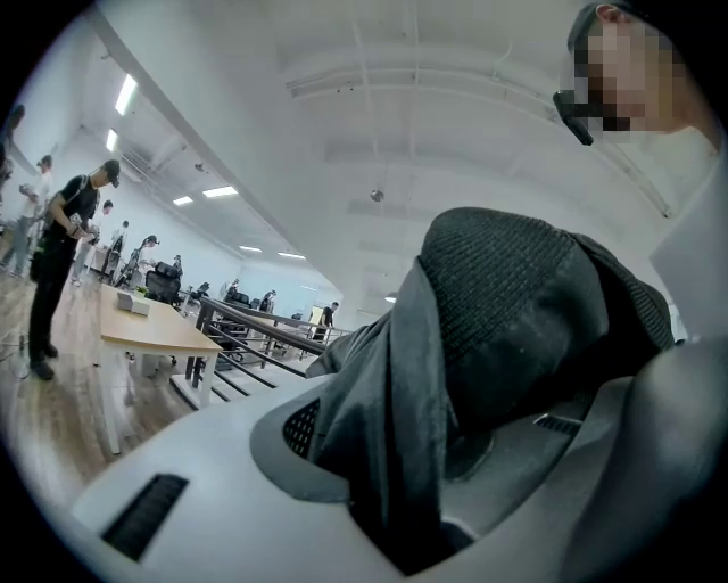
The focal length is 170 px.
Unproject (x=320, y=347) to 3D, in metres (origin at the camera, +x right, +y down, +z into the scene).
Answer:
(-0.297, 0.378, 1.079)

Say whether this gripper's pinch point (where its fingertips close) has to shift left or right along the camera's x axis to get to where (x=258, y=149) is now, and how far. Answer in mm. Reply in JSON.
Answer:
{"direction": "left", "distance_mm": 1103}

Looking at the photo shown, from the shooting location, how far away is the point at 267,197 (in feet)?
5.619

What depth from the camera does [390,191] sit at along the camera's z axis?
291.3 cm

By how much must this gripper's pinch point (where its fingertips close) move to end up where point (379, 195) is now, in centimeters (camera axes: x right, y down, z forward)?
(17.4, -129.3, 195.0)

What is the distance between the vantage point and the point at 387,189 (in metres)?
2.871

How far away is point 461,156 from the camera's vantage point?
1.813 meters

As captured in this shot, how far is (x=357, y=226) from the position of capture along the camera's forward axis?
4.237 m

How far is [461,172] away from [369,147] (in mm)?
1397

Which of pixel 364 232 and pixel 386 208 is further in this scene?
pixel 364 232

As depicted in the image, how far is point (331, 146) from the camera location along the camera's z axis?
212.8 centimetres

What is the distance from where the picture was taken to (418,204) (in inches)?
120.43

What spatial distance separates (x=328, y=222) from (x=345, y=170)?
1.039m

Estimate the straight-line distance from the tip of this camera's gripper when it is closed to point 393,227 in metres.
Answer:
4.242

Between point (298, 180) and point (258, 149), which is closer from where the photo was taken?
point (258, 149)

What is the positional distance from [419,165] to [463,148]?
688 millimetres

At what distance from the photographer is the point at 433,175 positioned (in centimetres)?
229.5

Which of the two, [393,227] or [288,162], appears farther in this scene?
[393,227]

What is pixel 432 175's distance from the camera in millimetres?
2309

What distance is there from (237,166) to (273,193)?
586 mm

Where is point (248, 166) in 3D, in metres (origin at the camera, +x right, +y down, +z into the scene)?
(-1.165, -1.237, 1.297)

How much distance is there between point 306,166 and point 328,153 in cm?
51.8

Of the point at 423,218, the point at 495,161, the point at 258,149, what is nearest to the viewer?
the point at 258,149

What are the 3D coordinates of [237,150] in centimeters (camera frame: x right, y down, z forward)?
(-118.4, -129.3, 109.8)

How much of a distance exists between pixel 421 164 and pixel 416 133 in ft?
1.647

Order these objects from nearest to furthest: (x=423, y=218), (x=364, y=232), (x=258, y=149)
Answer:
1. (x=258, y=149)
2. (x=423, y=218)
3. (x=364, y=232)
